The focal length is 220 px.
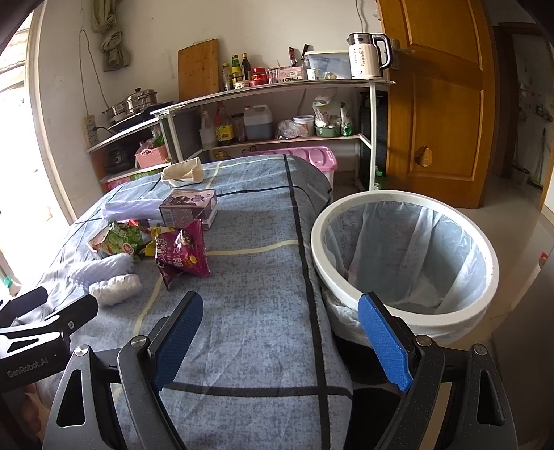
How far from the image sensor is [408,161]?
106.5cm

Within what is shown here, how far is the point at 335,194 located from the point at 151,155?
1143 mm

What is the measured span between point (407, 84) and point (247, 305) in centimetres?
123.8

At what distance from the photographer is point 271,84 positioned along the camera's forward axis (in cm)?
83.7

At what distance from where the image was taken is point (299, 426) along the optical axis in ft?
0.311

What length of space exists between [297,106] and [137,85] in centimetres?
124.5

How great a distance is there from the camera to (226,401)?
11.2cm

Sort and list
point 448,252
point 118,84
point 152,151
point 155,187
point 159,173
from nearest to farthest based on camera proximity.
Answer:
point 448,252 → point 155,187 → point 159,173 → point 152,151 → point 118,84

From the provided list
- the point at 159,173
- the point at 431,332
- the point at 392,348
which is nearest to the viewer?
the point at 392,348

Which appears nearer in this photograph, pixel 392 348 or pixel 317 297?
pixel 392 348

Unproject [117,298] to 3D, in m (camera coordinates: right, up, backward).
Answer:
(-0.173, -0.077, -0.186)

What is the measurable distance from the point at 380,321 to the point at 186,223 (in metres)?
0.268

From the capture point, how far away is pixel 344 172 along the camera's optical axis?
1.442 m

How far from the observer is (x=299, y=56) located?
42.90 inches

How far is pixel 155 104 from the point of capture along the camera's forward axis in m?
1.085

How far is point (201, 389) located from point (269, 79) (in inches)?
54.89

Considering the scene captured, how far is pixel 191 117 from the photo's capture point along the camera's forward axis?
3.992 feet

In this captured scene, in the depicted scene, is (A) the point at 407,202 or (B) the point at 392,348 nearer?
(B) the point at 392,348

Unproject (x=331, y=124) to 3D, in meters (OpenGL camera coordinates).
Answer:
(0.307, 0.578, -1.162)

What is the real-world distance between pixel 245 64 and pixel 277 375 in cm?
149.7

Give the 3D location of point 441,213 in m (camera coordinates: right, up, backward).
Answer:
(0.253, 0.022, -0.276)

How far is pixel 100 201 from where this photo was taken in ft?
1.688
